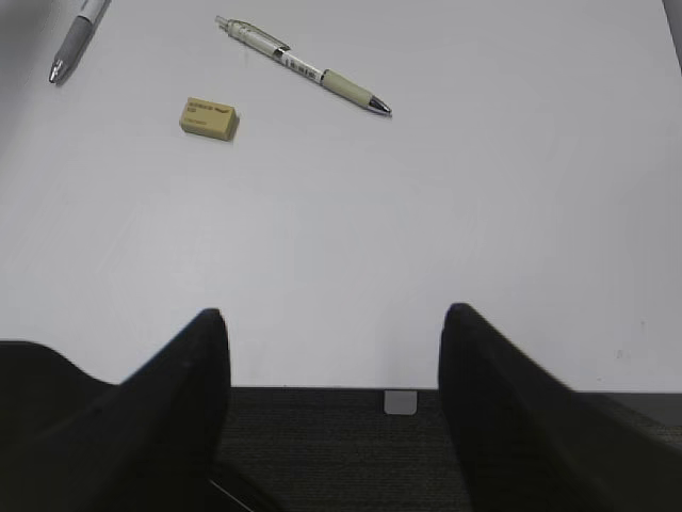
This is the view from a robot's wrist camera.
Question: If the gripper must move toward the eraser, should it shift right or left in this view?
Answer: left

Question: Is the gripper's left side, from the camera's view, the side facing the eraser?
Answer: yes

